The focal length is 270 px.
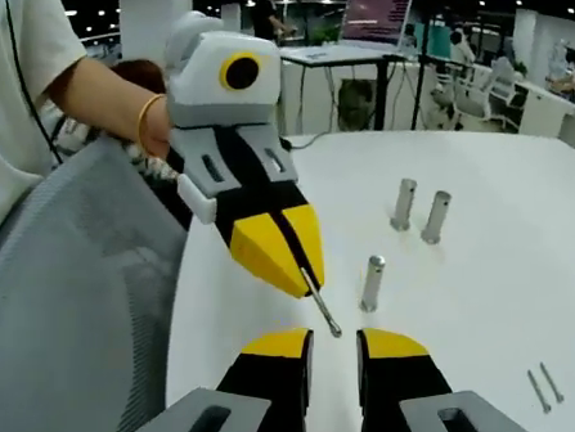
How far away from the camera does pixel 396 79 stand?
1.77 meters

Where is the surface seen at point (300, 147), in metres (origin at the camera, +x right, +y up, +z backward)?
(0.023, 0.134, -0.521)

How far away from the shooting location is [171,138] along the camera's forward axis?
0.16 m

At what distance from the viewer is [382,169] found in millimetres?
441

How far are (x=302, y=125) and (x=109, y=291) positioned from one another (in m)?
1.95

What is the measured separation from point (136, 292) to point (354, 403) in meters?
0.23

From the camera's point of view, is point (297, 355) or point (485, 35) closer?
point (297, 355)

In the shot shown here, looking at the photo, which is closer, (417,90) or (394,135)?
(394,135)

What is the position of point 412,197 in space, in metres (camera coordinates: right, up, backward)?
(0.143, 0.021, -0.291)

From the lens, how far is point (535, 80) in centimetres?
318.1

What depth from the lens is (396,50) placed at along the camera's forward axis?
540 millimetres

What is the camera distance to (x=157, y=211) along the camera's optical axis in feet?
1.04

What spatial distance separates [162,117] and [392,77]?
2.05m

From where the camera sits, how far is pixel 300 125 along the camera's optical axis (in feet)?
6.48

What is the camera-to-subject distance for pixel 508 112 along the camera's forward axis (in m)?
2.56

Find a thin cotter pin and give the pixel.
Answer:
[323,307]

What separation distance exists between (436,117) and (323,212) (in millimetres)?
2478
